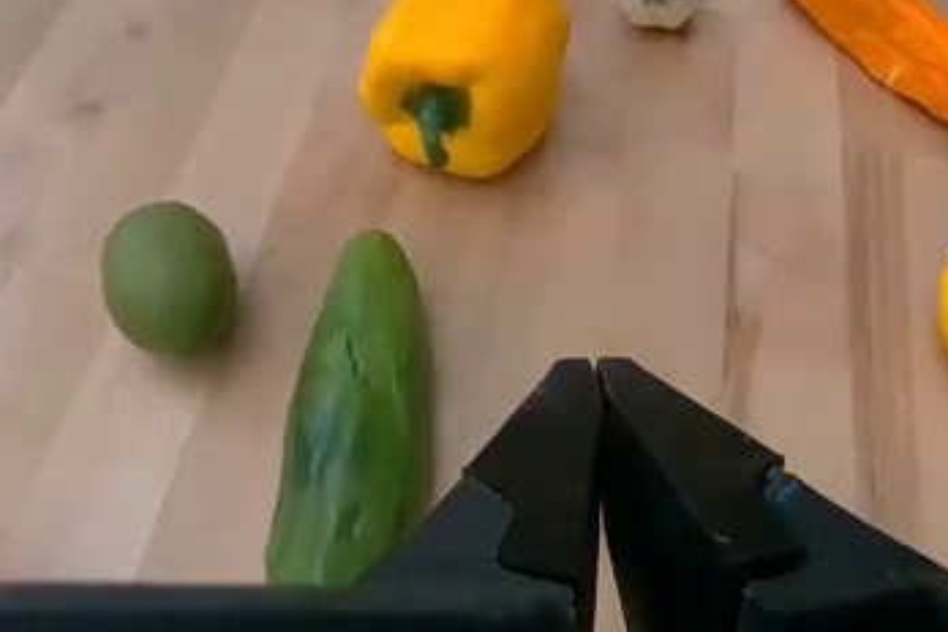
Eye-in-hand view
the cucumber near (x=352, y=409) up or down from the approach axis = Down
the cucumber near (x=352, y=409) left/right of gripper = Left
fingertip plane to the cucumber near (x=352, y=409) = 14.6 cm
